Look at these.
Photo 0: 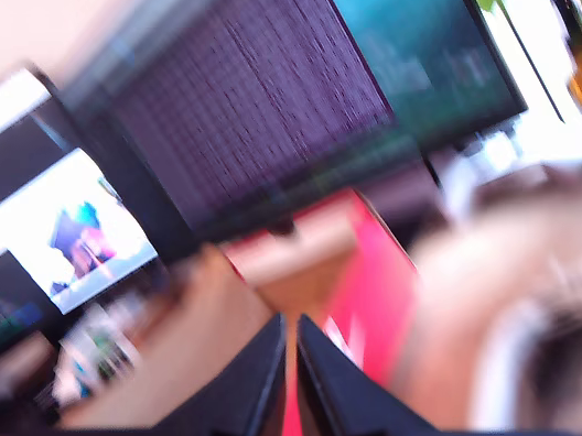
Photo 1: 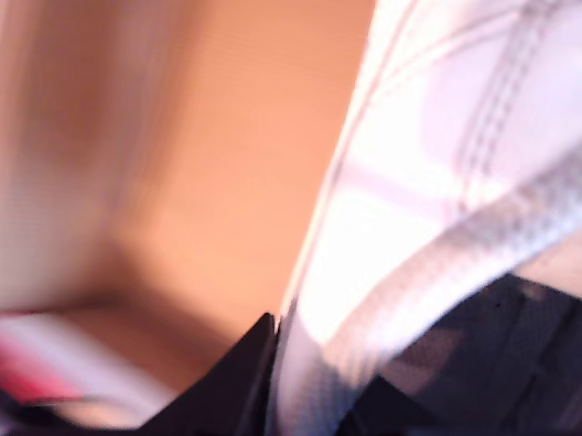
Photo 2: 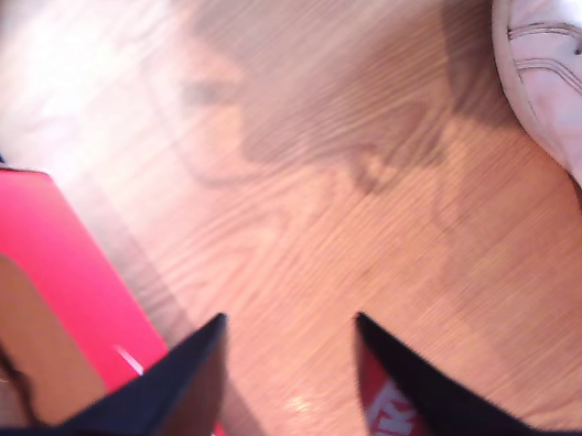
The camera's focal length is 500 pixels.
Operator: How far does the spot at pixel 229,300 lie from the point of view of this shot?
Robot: About 31.2 centimetres
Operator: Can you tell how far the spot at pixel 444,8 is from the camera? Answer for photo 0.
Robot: About 40.8 centimetres
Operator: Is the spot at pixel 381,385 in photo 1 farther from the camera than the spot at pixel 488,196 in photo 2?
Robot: No
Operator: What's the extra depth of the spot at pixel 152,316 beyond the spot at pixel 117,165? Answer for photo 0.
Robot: About 13.5 centimetres
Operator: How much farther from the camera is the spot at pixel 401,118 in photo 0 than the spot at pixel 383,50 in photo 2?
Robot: 16.2 centimetres
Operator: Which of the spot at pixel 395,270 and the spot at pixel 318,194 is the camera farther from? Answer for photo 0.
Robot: The spot at pixel 318,194
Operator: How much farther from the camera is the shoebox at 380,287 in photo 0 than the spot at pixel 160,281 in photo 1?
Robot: 10.3 centimetres
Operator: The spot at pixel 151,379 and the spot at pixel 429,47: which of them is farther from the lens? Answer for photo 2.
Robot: The spot at pixel 429,47
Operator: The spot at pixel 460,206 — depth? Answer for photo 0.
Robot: About 57.8 centimetres
